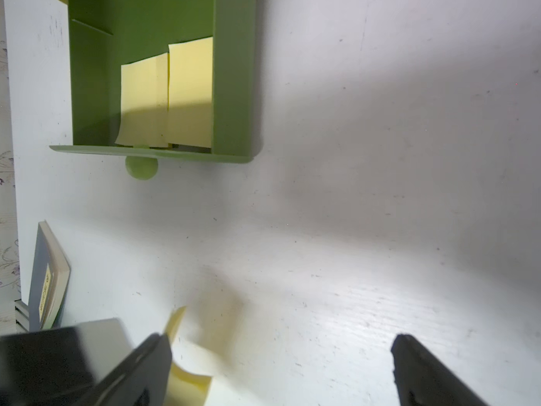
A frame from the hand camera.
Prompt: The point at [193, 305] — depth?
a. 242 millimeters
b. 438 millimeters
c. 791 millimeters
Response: a

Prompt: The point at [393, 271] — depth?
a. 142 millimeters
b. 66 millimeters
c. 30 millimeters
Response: a

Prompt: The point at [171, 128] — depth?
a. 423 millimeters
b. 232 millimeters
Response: b

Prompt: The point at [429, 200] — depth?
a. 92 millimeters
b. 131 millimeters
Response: b

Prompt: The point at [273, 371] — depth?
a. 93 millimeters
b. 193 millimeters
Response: b

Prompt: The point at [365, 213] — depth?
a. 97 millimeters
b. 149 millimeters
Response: b

